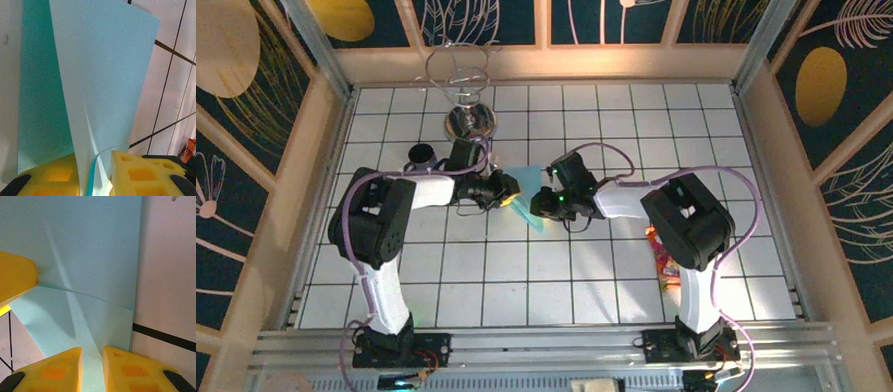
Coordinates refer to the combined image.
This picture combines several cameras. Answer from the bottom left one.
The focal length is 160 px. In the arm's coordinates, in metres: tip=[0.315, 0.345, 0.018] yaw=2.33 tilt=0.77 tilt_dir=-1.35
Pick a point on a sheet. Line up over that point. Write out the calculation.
Sheet: at (89, 245)
Going straight down, the gripper lands at: (98, 351)
Error right in the image ≈ -0.003 m
Error up in the image ≈ 0.062 m
Image right, in the arm's axes = (cos(yaw), sin(yaw)) = (cos(2.33), sin(2.33)) = (-0.688, 0.725)
Image up, in the arm's axes = (-sin(yaw), cos(yaw)) = (-0.725, -0.688)
Move = error right * image right + error up * image up = -0.003 * (-0.688, 0.725) + 0.062 * (-0.725, -0.688) = (-0.043, -0.045) m
New position = tip + move = (0.315, 0.345) + (-0.043, -0.045) = (0.272, 0.300) m
Distance to move = sqrt((-0.043)^2 + (-0.045)^2) = 0.062 m
Lined up before the move (within 0.02 m)? 0.062 >= 0.02, so no
